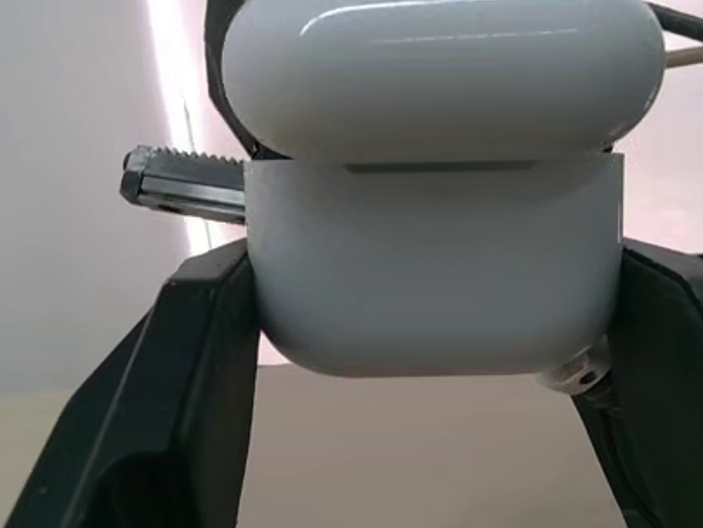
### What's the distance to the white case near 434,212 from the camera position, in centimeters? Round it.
8 cm

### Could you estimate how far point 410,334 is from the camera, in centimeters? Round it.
9 cm

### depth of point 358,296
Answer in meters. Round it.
0.09 m

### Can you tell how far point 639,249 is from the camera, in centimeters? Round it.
9 cm

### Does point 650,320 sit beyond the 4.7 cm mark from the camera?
Yes

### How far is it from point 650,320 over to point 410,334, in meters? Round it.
0.03 m

